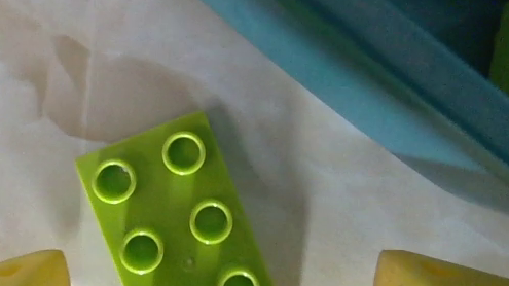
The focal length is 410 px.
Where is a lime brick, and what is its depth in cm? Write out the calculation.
Position in the image: (159, 188)
Opposite edges: (123, 285), (252, 233)
Size in pixels = √((252 − 123)² + (285 − 233)²) = 139 px
Physical size ≈ 3.1 cm
Distance = focal length × physical size / size in pixels = 410 × 3.1 / 139 = 9.1 cm
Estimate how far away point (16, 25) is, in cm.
10.0
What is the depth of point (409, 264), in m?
0.08
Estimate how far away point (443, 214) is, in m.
0.11
